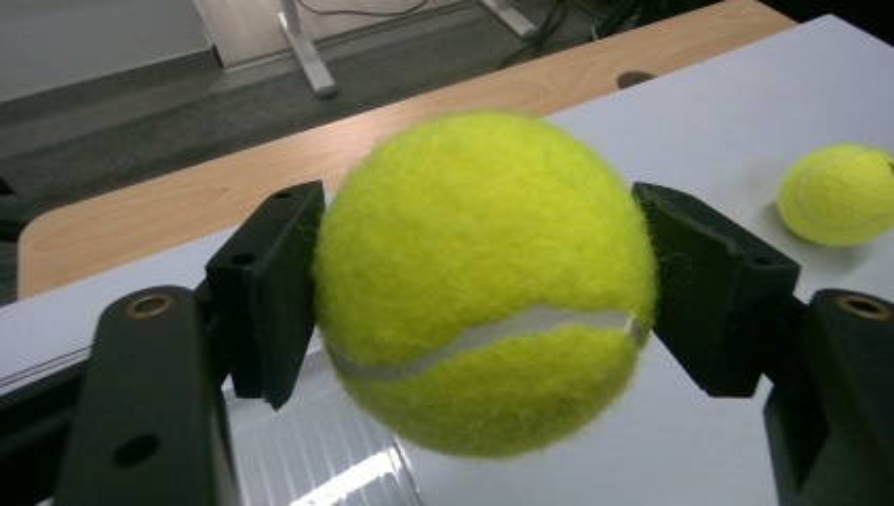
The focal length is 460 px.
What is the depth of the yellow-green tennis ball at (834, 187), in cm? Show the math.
True size ≈ 6.4 cm
Endpoints: (834, 146), (834, 245)
Apparent size = 245 - 146 = 99 px
Depth = focal length * true size / apparent size = 460 * 6.4 / 99 = 29.7 cm
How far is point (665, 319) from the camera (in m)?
0.10
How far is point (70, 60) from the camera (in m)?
1.45
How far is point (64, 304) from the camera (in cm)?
28.3
